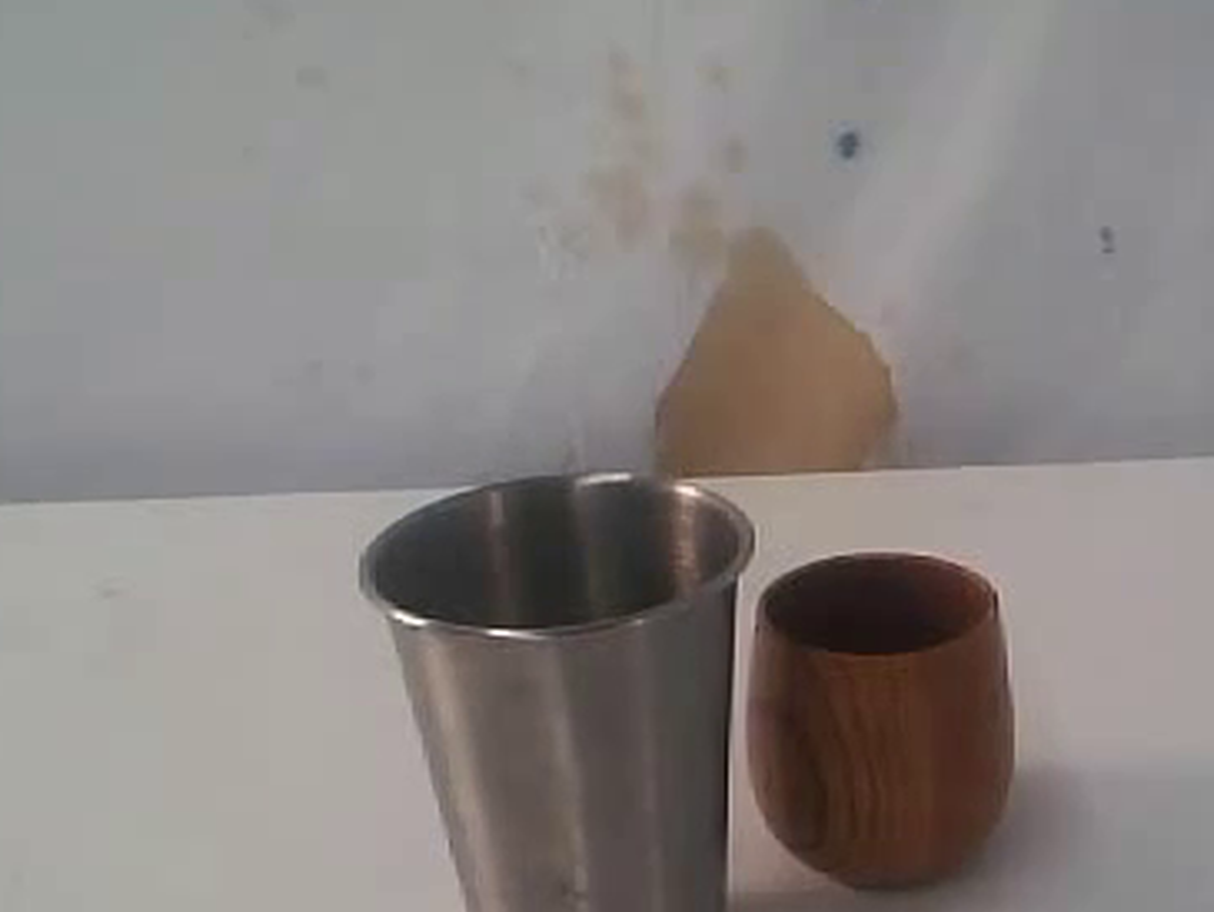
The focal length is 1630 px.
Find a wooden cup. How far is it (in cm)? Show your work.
Position in the image: (879, 674)
Opposite edges: (881, 554), (881, 887)
Size in pixels = 887 - 554 = 333 px
Physical size: about 9.4 cm
Distance from the camera = focal length * physical size / size in pixels = 1630 * 9.4 / 333 = 46.0 cm
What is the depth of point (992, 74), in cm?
67.2
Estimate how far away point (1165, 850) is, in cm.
47.8
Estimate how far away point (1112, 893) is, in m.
0.459
